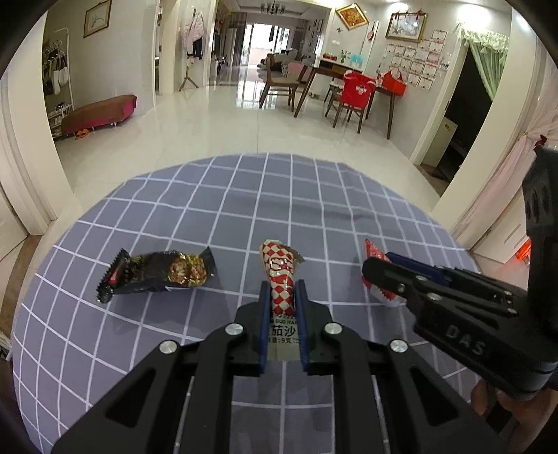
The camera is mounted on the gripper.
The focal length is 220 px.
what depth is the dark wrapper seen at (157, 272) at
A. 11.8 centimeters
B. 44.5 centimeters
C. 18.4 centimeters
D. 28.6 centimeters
A
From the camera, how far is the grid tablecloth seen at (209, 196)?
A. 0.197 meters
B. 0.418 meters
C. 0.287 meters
A
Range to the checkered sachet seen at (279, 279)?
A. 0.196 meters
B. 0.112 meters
B
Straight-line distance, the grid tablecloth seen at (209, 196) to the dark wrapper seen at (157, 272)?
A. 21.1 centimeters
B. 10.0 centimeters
B
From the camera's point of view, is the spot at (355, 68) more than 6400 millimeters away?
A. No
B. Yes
A
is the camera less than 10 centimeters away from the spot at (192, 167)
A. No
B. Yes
A
